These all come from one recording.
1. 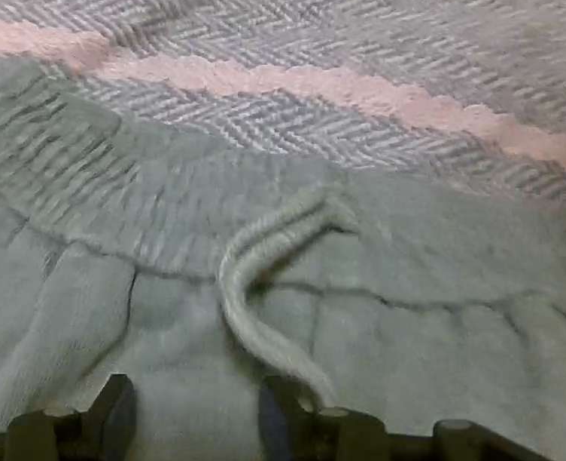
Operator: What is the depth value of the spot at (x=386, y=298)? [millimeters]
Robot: ~187 mm.
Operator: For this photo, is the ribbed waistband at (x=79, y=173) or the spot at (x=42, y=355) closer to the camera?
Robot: The spot at (x=42, y=355).
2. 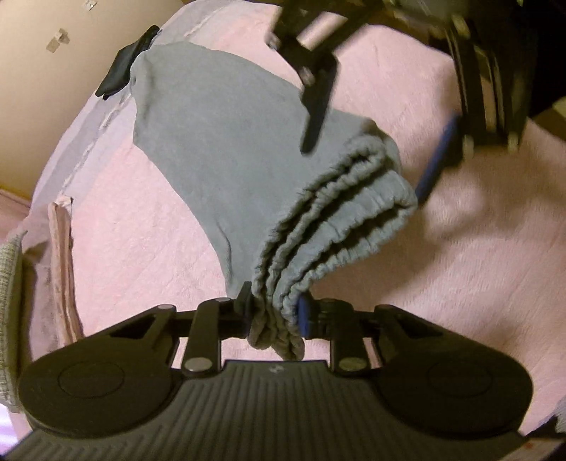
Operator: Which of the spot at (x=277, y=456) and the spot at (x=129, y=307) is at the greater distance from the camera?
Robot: The spot at (x=129, y=307).
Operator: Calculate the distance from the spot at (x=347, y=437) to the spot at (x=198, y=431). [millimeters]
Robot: ~30 mm.
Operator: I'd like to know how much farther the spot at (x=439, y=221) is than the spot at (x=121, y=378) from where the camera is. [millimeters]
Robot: ~184 mm.
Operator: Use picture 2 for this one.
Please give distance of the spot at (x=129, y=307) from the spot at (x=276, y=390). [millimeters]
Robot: ~359 mm.
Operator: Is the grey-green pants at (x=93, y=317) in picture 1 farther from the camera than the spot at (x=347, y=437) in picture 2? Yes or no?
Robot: Yes.
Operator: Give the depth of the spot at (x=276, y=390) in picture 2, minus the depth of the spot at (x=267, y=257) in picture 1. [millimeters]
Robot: -128 mm.
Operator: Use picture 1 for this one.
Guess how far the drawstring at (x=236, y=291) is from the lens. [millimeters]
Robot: ~174 mm.
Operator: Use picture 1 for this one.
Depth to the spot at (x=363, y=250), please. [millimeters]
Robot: ~197 mm.
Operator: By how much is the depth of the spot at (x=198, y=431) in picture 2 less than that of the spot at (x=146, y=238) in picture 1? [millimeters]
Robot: 147 mm.
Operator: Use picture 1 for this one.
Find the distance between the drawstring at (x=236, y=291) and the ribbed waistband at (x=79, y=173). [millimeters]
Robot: ~77 mm.
